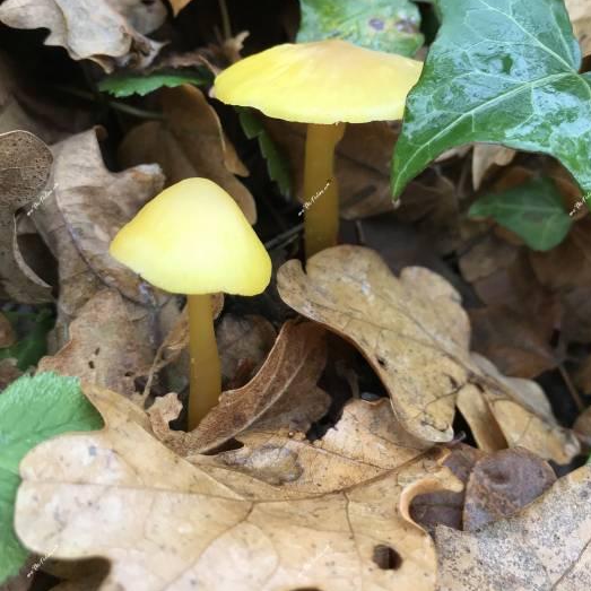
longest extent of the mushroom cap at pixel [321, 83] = 4.1 cm
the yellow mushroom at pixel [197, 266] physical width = 3.0 cm
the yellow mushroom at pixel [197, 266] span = 4.3 cm
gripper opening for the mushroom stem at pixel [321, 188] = 0.8 cm
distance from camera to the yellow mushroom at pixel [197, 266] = 21.9 cm
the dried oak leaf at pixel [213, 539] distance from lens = 20.6 cm
